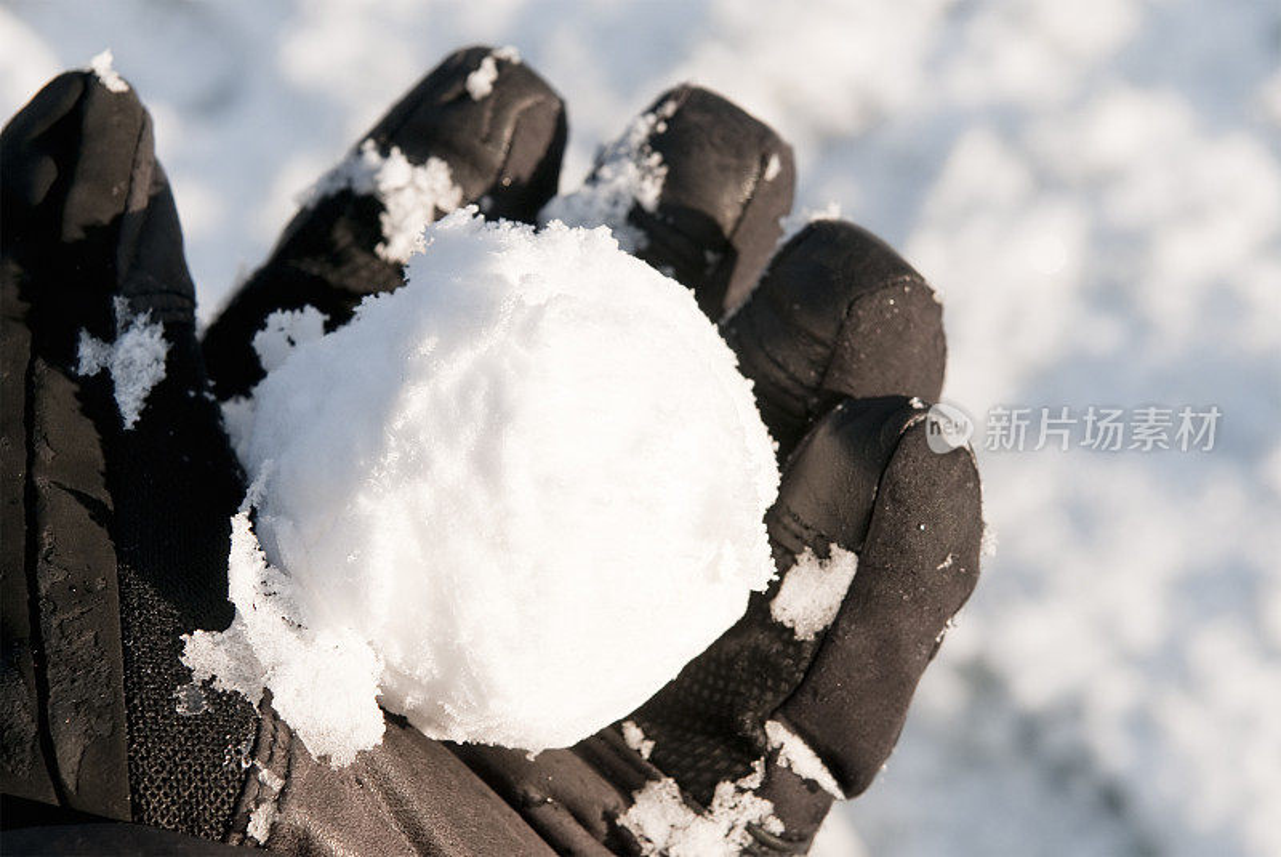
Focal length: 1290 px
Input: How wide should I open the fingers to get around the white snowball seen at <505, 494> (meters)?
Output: approx. 0.080m
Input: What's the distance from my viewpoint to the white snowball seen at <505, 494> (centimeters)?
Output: approx. 17.1cm
